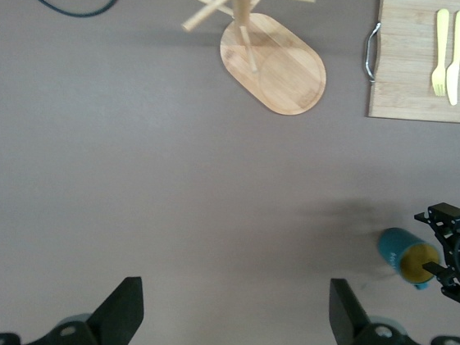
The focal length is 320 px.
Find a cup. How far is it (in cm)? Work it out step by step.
Pixel: (402, 248)
Edge pixels: (396, 271), (419, 238)
Size in the image = √((419 - 396)² + (271 - 238)²) = 40 px
Actual size ≈ 7.3 cm
Distance = focal length × actual size / size in the image = 320 × 7.3 / 40 = 58.4 cm
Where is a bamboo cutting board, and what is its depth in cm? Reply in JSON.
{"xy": [402, 94], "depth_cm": 61.2}
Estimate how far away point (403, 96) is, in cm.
61.2
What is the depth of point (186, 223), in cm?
64.7
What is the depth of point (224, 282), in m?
0.67
